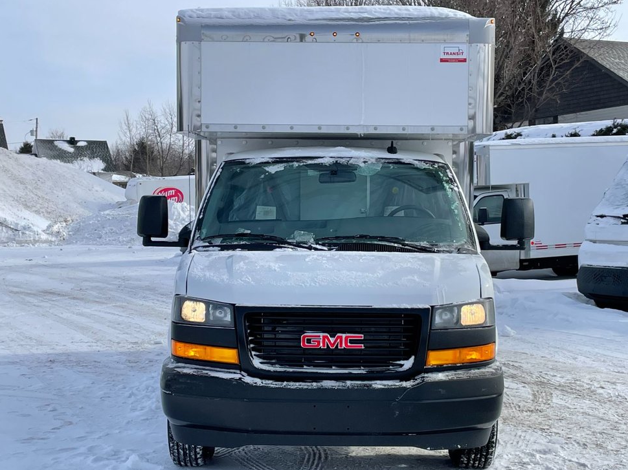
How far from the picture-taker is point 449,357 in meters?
4.13

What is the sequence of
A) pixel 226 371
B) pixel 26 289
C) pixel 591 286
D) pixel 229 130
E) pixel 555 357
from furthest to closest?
pixel 26 289
pixel 591 286
pixel 555 357
pixel 229 130
pixel 226 371

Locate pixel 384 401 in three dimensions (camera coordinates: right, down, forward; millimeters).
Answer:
(385, 913, 4039)

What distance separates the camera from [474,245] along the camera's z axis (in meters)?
5.04

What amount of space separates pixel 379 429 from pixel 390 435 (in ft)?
0.24

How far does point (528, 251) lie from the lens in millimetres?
14699

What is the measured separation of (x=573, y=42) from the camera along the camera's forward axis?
28.8 m

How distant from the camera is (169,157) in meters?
64.4

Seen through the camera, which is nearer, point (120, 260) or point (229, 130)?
point (229, 130)

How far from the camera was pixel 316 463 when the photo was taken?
15.7 feet

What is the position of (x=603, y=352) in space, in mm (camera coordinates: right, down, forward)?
(3209, 1298, 8147)

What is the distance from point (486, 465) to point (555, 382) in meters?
2.61

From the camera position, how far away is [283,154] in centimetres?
574

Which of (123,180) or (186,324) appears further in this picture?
(123,180)

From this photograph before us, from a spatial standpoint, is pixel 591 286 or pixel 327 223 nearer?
pixel 327 223

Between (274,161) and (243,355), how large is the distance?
1.98 meters

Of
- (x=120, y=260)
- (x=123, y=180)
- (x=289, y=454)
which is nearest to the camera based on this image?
(x=289, y=454)

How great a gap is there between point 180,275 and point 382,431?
1.50m

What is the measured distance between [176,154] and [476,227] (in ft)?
197

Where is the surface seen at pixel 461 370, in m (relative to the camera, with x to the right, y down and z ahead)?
(0.83, 0.76, 4.15)

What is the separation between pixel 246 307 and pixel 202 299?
11.5 inches

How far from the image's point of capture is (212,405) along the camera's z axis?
409 cm

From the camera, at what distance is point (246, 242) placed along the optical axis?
490cm
